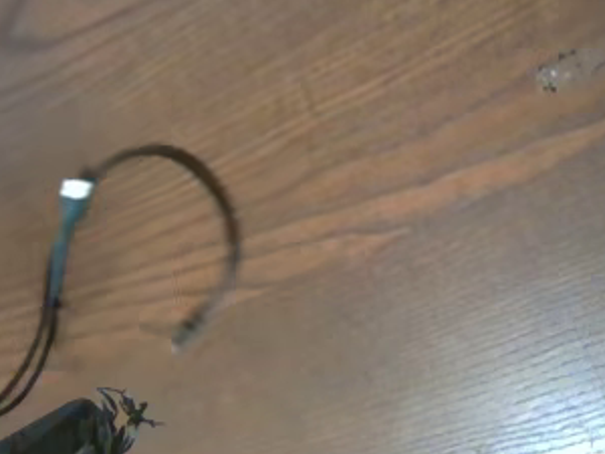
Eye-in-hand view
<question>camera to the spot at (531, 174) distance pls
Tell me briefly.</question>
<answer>The camera sees the spot at (531, 174) at a depth of 32.9 centimetres.</answer>
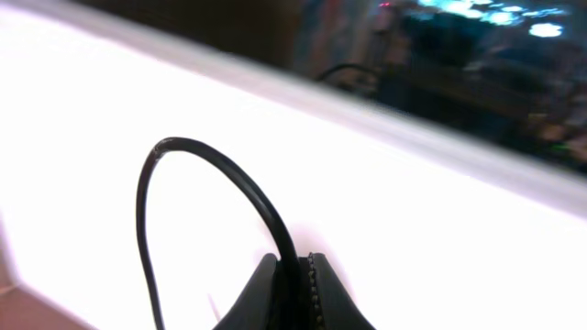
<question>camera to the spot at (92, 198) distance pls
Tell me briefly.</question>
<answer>The camera sees the spot at (92, 198) at a depth of 29.9 centimetres.</answer>
